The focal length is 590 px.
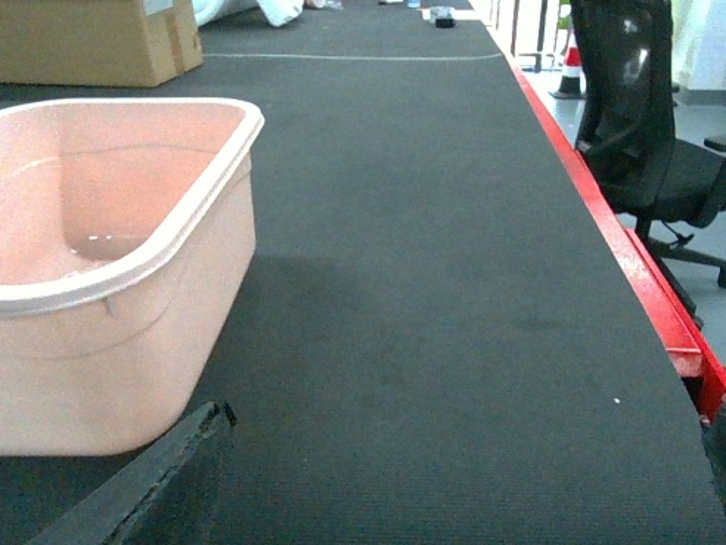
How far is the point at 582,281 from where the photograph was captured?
0.540 m

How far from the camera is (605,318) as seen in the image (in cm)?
48.8

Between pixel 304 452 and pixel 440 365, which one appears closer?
pixel 304 452

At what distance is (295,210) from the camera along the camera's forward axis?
70.2cm

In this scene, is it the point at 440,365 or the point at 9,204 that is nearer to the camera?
the point at 440,365

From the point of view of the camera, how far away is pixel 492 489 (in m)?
0.351

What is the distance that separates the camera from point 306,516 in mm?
346

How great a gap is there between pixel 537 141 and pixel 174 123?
0.572 m

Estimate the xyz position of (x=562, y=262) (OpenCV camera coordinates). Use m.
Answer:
(0.199, -0.010, 0.573)

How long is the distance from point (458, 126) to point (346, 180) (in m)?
0.292

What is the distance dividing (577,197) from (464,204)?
0.476 ft

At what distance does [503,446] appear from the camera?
0.373 metres

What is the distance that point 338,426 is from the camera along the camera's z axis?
0.397 m

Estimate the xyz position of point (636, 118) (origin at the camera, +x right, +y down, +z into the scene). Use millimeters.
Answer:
(744, -419, 1554)

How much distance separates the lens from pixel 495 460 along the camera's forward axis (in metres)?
0.366

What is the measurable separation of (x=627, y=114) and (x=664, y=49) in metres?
0.237

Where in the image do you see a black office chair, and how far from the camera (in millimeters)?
(654, 126), 1532 millimeters
